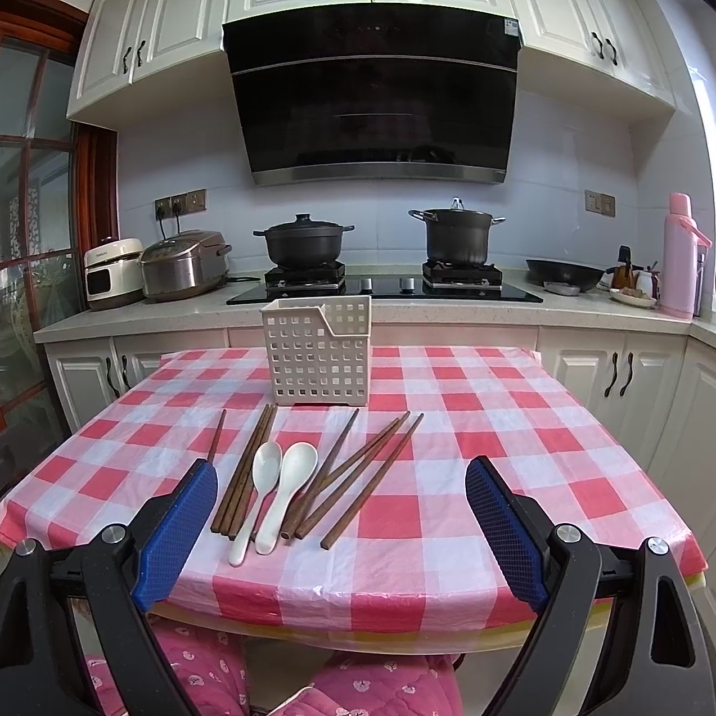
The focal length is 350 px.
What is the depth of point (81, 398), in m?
0.94
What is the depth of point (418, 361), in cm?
66.6
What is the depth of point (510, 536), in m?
0.08
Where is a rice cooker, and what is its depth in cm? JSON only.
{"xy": [113, 280], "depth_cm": 99.5}
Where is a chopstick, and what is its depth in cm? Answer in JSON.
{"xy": [354, 509], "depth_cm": 30.8}
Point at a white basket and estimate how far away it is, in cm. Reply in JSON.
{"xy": [316, 338], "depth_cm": 47.0}
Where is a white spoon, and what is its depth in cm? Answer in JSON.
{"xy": [266, 460], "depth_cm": 36.5}
